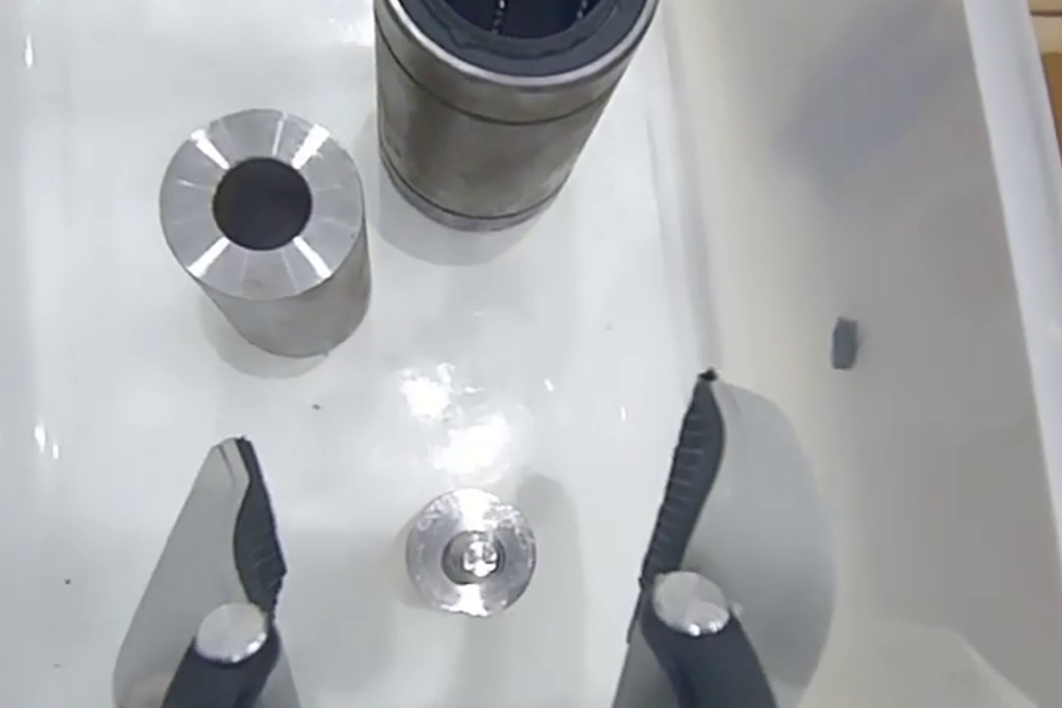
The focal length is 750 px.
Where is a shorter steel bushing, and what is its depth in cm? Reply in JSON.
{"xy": [270, 229], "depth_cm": 14.7}
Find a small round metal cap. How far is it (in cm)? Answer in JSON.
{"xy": [470, 555], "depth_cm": 18.4}
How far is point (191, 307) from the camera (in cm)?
18.7
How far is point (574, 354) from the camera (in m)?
0.195
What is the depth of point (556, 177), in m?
0.174
